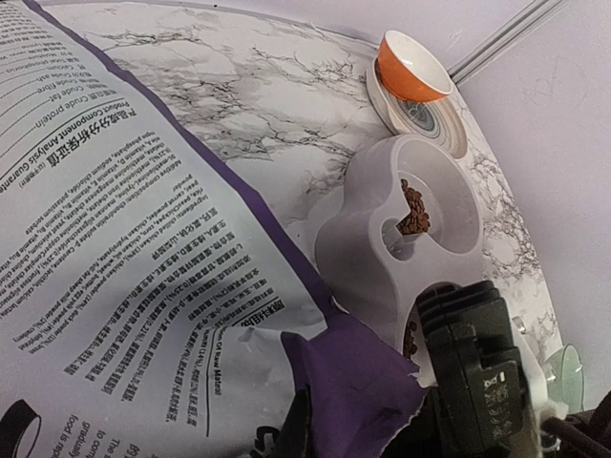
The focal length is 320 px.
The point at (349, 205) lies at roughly 28 cm from the camera.
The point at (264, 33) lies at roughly 33 cm from the camera.
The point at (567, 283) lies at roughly 49 cm from the camera.
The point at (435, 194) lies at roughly 35 cm from the camera.
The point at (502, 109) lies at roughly 56 cm from the camera.
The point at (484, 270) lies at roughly 38 cm from the camera.
